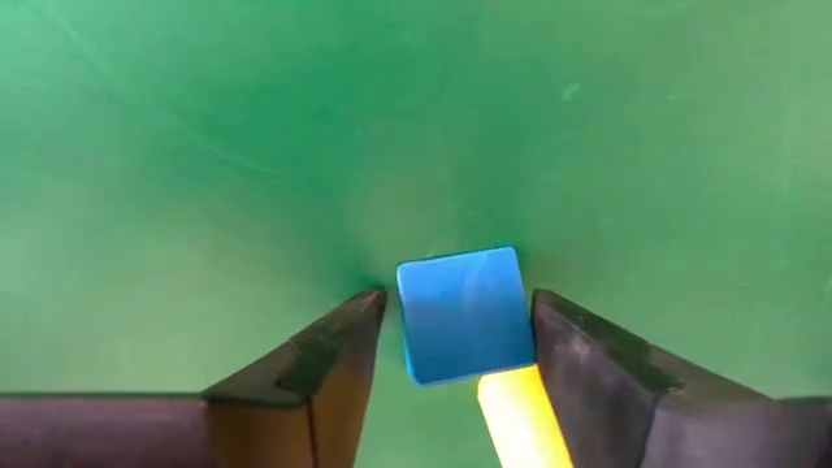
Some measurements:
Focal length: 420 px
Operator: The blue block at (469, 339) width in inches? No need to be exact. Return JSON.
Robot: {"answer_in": 1}
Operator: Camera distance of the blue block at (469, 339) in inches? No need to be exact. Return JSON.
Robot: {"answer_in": 4}
